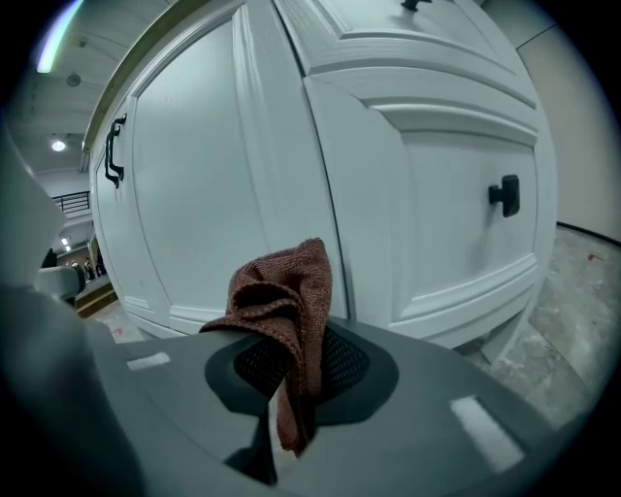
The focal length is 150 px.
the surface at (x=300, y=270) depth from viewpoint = 9 cm
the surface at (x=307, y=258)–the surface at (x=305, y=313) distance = 3 cm
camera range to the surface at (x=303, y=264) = 9 cm
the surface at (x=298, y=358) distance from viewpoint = 8 cm
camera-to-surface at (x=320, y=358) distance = 9 cm
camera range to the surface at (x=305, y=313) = 8 cm
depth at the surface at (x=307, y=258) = 9 cm
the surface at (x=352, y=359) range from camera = 6 cm
